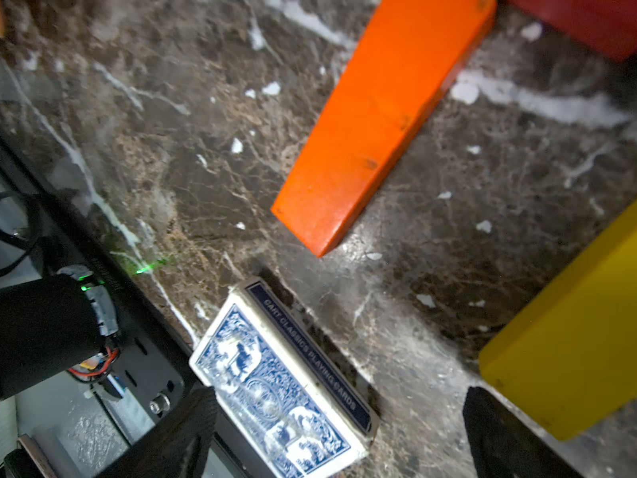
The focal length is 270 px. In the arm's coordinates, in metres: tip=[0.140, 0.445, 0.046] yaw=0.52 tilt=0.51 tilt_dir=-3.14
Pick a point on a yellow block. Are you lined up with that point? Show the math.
Yellow block: pixel (626, 316)
Going straight down, the gripper lands at: (369, 349)
Gap right in the picture ≈ 0.075 m
Gap up in the picture ≈ 0.039 m
Picture right, in the arm's axes = (cos(yaw), sin(yaw)) = (cos(0.52), sin(0.52)) = (0.868, 0.497)
Picture up, in the arm's axes = (-sin(yaw), cos(yaw)) = (-0.497, 0.868)
Move = gap right × picture right + gap up × picture up = 0.075 × (0.868, 0.497) + 0.039 × (-0.497, 0.868) = (0.046, 0.071) m
Target = tip + move = (0.140, 0.445) + (0.046, 0.071) = (0.186, 0.516) m
Length of the move = √(0.046² + 0.071²) = 0.085 m
Lined up (within 0.02 m)? 0.085 ≥ 0.02, so no
